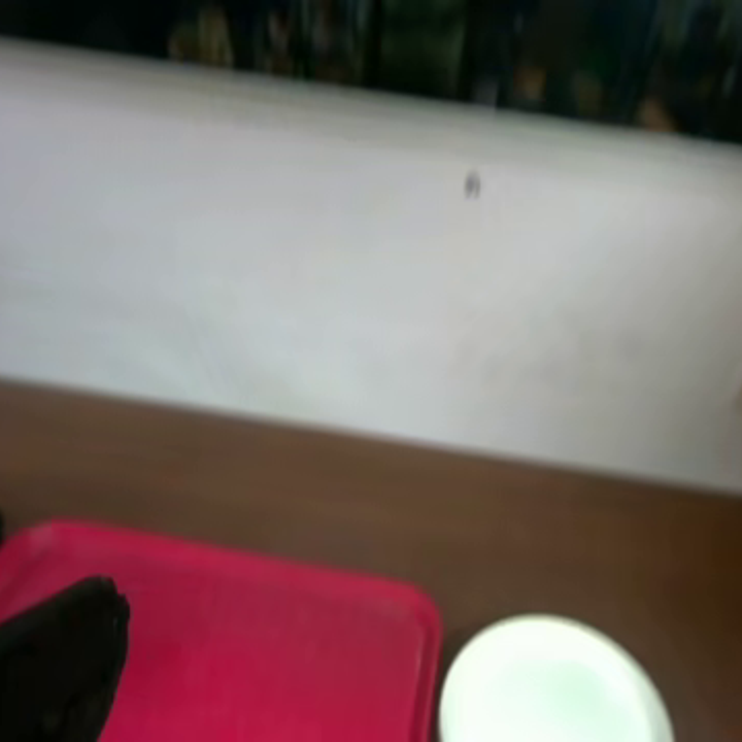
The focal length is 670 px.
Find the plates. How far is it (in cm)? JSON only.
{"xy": [551, 687], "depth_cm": 58.2}
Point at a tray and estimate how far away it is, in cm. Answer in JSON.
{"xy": [264, 639], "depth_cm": 58.8}
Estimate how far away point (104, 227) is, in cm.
72.9
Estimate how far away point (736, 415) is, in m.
0.80
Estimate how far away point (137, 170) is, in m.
0.69
